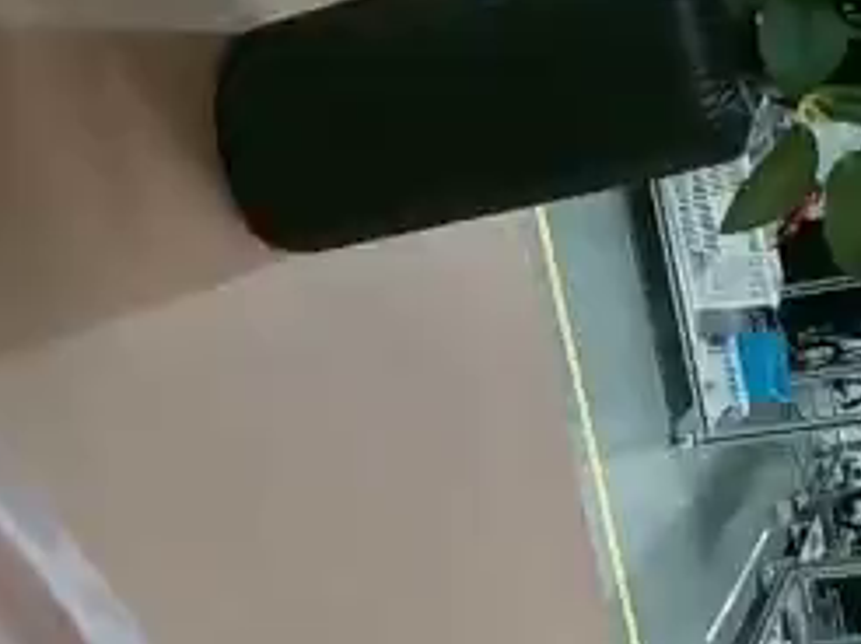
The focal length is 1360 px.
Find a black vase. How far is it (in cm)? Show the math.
Pixel: (582, 61)
Opposite edges: (224, 168), (745, 17)
Size in the image = sqrt((745 - 224)^2 + (168 - 17)^2) = 542 px
Physical size: about 20.1 cm
Distance = focal length * physical size / size in the image = 1360 * 20.1 / 542 = 50.4 cm
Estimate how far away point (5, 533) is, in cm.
16.2
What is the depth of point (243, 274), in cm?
52.9
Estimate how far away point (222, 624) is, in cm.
48.2
